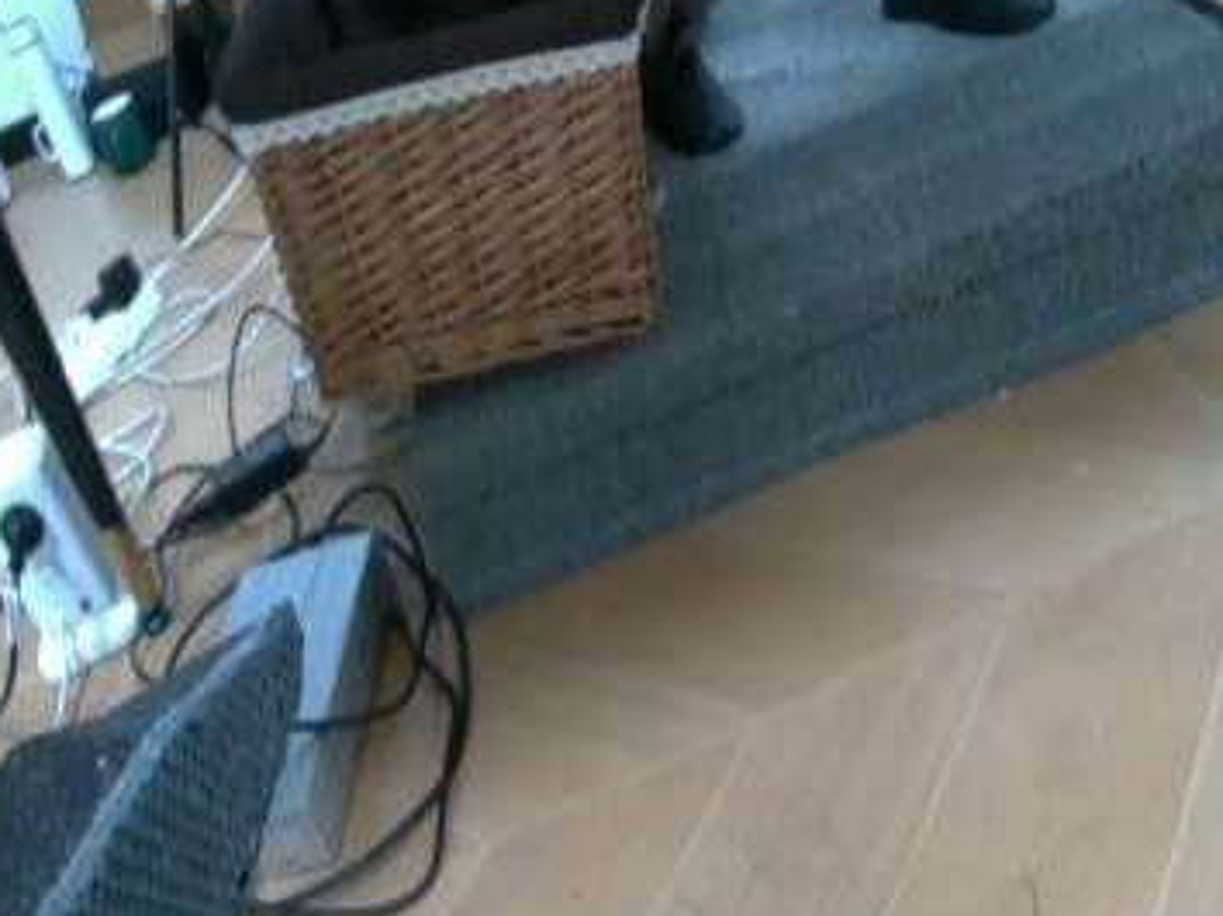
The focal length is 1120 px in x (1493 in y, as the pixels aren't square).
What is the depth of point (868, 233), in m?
0.934
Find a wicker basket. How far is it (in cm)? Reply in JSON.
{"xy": [461, 226], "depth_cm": 86.2}
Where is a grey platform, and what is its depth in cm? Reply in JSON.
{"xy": [937, 222], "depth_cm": 91.4}
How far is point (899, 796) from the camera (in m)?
0.715
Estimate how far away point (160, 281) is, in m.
1.664
